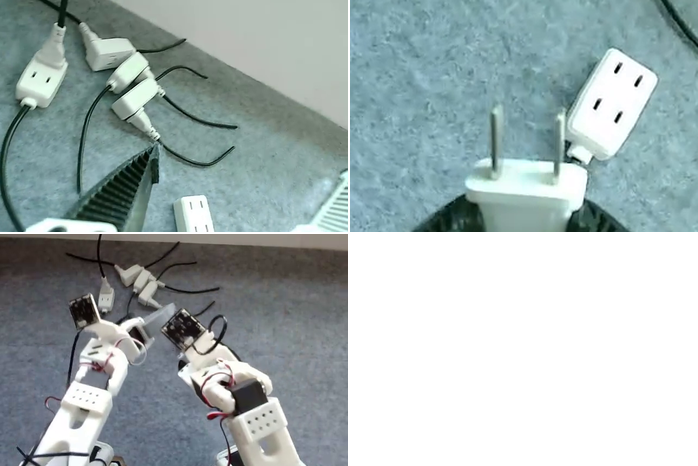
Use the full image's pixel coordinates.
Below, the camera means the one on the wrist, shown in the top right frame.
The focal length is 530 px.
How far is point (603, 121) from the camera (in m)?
0.25
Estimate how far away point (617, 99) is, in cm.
25.6
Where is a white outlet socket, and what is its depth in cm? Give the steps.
Pixel: (615, 99)
Opposite edges: (584, 146), (635, 61)
Size in the image = √((635 − 584)² + (146 − 61)²) = 99 px
Physical size ≈ 4.9 cm
Distance = focal length × physical size ÷ size in the image = 530 × 4.9 ÷ 99 = 26.2 cm
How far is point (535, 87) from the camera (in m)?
0.27
